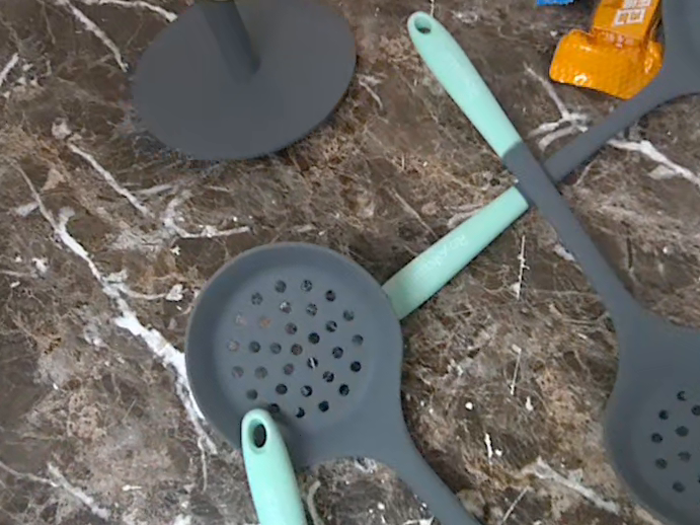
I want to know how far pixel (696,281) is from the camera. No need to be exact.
Approx. 33 cm

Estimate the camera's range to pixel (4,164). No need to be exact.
Approx. 47 cm

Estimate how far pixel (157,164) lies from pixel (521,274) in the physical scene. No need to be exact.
Approx. 24 cm

